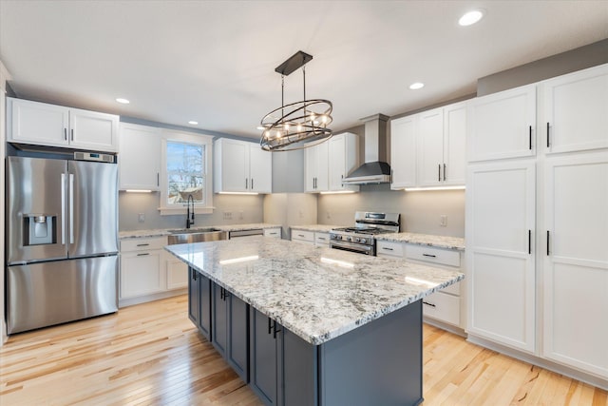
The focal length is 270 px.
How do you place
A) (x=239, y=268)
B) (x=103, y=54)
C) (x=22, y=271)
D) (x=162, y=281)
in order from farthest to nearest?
(x=162, y=281), (x=22, y=271), (x=103, y=54), (x=239, y=268)

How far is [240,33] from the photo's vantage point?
1.93m

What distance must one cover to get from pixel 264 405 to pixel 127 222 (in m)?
3.32

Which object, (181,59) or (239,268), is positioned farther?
(181,59)

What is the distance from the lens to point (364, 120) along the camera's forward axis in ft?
13.0

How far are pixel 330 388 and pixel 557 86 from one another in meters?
2.63

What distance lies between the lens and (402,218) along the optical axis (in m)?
3.76

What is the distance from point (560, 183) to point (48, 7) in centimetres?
368

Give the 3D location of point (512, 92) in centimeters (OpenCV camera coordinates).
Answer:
(175, -92, 226)

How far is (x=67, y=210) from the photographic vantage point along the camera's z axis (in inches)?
115

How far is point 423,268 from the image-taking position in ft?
5.74

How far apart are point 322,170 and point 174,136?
2387mm

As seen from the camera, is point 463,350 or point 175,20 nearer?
point 175,20

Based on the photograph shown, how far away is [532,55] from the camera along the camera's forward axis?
2.23 meters

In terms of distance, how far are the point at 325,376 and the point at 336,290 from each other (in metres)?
0.37

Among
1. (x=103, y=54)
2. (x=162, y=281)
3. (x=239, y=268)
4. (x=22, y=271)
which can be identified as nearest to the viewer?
(x=239, y=268)

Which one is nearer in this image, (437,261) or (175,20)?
(175,20)

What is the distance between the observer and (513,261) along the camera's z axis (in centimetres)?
225

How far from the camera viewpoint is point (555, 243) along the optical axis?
2057 mm

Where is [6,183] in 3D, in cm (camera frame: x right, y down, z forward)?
(-291, -19, 264)

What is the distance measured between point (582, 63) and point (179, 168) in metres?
4.75

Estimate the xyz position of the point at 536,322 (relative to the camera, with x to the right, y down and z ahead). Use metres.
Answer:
(1.84, 0.95, 2.14)

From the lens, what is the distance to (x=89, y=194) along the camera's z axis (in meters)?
3.06
